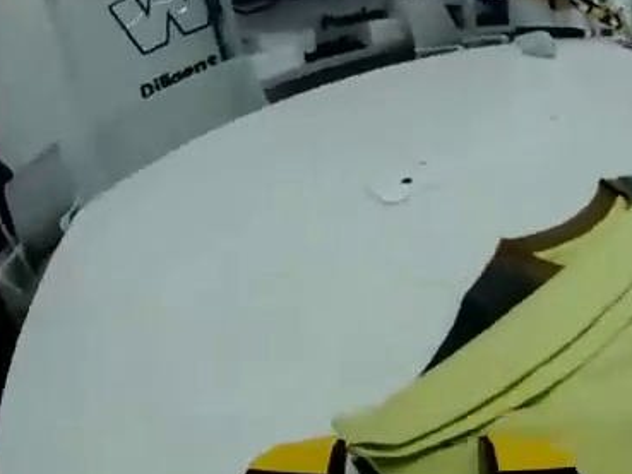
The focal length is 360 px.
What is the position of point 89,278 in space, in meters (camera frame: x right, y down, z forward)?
(-0.282, 0.039, 0.383)

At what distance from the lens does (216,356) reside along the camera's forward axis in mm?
207

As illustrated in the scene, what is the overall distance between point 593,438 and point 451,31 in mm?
2265

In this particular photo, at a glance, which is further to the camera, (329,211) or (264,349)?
(329,211)

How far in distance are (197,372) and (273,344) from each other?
0.171 ft

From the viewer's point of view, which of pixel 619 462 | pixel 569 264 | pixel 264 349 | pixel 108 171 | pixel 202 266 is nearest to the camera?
pixel 619 462

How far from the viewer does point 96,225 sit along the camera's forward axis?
1.821ft

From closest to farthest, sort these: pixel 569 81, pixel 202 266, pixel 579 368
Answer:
pixel 579 368, pixel 202 266, pixel 569 81

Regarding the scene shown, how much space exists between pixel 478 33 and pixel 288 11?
127.3cm

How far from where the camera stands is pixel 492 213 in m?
0.235

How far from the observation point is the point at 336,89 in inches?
29.37

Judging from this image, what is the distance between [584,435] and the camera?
90mm

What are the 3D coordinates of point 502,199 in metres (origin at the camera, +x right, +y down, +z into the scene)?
(0.137, -0.031, 0.245)

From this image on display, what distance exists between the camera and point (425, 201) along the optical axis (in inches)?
10.72

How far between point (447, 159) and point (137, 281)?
1.040 ft

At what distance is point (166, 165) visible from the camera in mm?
680

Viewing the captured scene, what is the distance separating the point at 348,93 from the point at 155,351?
1.990 feet

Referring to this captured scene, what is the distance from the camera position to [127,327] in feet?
0.875

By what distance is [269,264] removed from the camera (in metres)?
0.268

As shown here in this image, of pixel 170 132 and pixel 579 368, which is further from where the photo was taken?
pixel 170 132

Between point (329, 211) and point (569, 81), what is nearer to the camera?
point (329, 211)

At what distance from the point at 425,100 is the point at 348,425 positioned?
1.657 ft

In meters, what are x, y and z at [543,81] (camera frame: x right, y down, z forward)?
(0.370, -0.285, 0.495)
